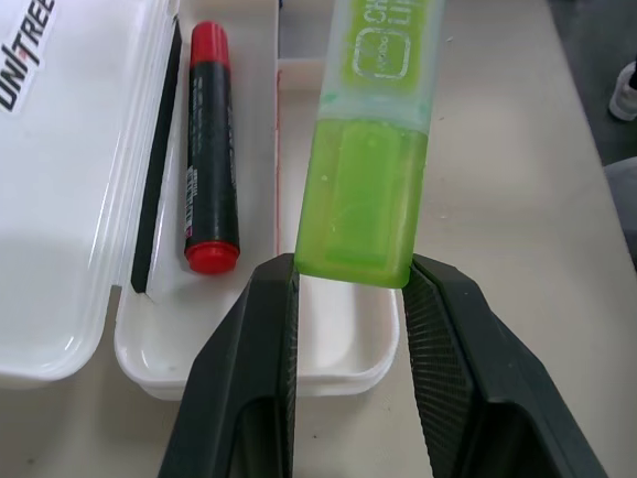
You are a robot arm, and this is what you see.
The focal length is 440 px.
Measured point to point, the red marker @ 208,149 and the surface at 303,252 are 9.4 centimetres apart.
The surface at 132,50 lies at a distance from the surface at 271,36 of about 6.4 centimetres.
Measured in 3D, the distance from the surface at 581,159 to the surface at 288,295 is 17.0 centimetres.
